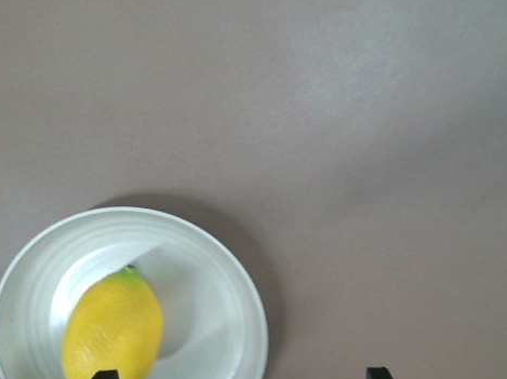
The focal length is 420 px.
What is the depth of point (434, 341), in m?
0.34
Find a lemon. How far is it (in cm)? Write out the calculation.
Position in the image: (114, 329)
Edges: (67, 325), (162, 332)
Span in the image = sqrt((162 - 67)^2 + (332 - 325)^2) = 95 px
True span ≈ 6.5 cm
Distance from the camera = focal length * true span / span in the image = 420 * 6.5 / 95 = 28.7 cm
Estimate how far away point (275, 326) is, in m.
0.34
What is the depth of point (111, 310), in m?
0.29
